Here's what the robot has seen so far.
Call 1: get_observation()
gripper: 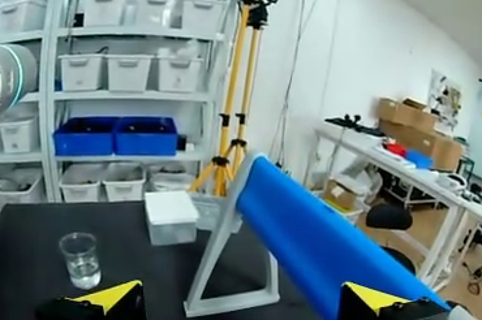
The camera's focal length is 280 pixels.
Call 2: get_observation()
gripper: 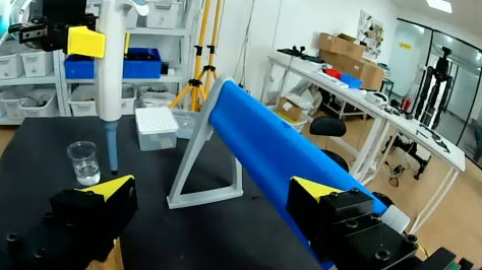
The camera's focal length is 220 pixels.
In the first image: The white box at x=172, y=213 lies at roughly 57cm from the camera.
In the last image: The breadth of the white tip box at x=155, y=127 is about 11cm.
